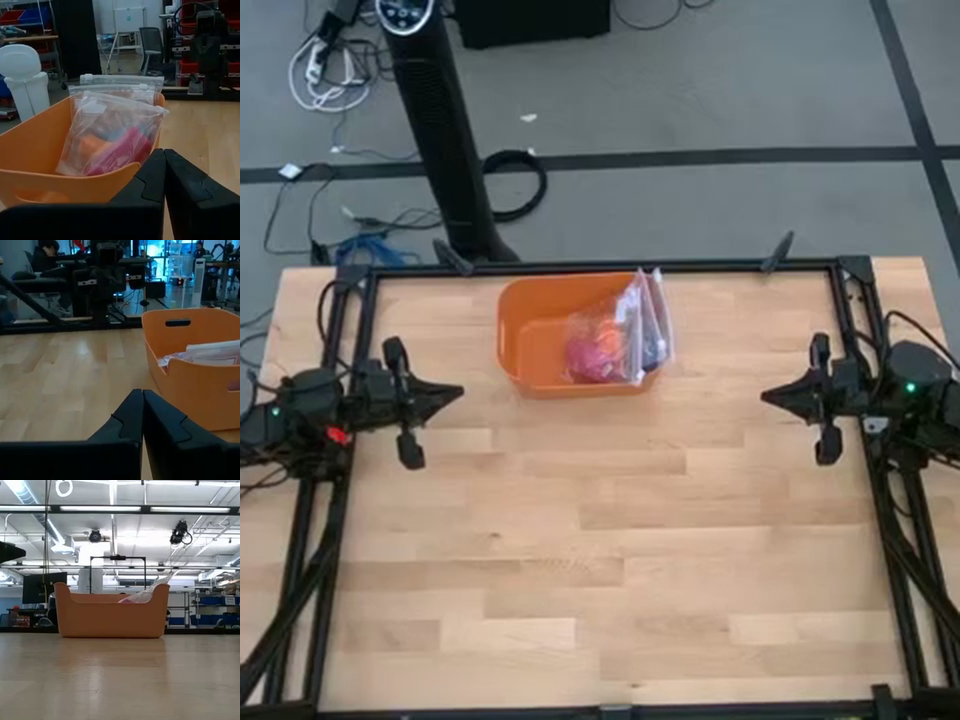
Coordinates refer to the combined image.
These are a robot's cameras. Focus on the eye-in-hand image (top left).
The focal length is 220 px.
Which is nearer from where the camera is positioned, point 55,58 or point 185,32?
point 185,32

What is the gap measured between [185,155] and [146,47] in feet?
10.23

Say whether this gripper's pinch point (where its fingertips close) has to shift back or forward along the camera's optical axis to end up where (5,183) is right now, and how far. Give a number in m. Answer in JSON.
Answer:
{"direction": "forward", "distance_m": 0.115}

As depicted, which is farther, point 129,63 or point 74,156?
point 129,63

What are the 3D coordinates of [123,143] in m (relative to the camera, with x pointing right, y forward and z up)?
(0.005, 0.345, -0.037)

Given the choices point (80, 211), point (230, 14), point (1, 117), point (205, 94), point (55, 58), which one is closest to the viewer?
point (80, 211)

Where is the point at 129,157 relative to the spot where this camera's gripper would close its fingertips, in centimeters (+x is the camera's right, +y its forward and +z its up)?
(-0.8, 22.3, -3.7)

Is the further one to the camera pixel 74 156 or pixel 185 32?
pixel 185 32

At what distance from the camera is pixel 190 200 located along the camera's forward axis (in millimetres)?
62

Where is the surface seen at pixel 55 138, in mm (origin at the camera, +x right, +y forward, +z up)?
(-108, 382, -31)

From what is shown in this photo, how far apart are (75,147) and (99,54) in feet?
16.20

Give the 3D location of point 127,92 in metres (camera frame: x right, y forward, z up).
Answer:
(0.015, 0.402, 0.050)

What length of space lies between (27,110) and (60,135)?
101.76 inches

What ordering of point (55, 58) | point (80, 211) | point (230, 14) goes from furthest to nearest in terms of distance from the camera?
point (55, 58) > point (230, 14) > point (80, 211)

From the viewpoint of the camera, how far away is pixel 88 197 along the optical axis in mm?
203

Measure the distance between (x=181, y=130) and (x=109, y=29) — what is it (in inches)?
201.36

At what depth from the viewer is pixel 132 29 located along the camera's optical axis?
4978 millimetres

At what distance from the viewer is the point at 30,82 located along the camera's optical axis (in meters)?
2.59

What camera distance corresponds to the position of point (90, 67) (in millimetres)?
4930

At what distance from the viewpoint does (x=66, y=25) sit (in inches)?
177.13

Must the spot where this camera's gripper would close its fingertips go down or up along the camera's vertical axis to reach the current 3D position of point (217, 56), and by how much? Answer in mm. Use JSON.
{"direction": "up", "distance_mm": 179}

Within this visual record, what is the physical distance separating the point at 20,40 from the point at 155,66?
2.04 m

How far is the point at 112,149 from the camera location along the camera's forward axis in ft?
1.13

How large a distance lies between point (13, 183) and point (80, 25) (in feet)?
16.11

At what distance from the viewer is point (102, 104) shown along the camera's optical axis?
39.5 cm

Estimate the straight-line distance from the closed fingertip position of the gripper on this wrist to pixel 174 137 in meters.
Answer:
0.40

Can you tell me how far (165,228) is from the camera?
0.878 ft
